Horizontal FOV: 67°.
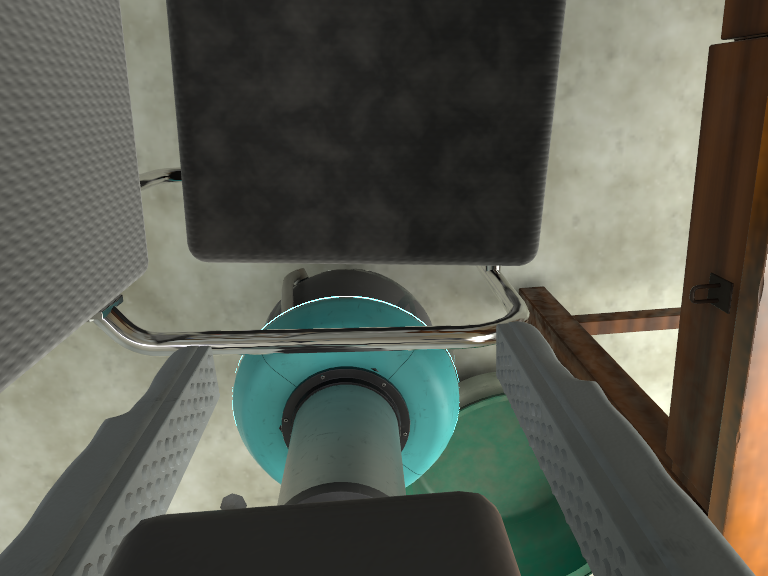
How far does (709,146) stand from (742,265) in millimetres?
111

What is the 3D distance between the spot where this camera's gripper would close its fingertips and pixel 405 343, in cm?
42.6

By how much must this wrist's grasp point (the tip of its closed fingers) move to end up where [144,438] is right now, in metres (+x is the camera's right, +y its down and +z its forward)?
(-0.042, 0.010, -0.048)

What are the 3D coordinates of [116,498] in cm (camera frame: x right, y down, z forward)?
(-4.7, 3.7, 10.1)

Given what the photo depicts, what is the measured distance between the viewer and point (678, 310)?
1.10 m

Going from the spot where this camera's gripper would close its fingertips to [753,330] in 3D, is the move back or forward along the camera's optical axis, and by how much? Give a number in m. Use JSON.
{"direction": "forward", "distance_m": 0.282}

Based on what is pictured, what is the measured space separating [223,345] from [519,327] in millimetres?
456

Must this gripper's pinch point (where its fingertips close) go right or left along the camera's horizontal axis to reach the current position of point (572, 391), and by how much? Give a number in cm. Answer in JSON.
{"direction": "right", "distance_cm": 4.9}

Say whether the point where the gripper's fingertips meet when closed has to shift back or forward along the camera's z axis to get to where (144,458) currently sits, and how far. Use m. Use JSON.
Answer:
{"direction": "back", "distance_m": 0.054}

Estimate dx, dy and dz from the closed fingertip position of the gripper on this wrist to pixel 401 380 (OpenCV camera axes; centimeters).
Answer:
(3.4, 11.6, 68.8)

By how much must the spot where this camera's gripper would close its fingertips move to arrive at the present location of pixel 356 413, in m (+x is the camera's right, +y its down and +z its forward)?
(-0.028, 0.144, 0.590)

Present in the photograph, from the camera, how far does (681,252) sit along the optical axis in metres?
1.23

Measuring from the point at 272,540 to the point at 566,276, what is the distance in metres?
1.26

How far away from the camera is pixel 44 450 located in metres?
1.32

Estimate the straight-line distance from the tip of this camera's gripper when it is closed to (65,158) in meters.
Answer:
0.40

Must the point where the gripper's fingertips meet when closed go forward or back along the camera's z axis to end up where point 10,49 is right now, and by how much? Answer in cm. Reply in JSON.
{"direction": "forward", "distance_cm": 21.8}

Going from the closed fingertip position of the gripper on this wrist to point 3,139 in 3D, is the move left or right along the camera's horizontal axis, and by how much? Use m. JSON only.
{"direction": "left", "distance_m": 0.242}

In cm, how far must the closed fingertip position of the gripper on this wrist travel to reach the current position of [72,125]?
41.8

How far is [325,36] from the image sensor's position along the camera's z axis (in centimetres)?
64.5

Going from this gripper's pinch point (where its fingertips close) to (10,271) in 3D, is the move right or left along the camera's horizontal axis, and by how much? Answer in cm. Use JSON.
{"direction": "left", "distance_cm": 24.3}
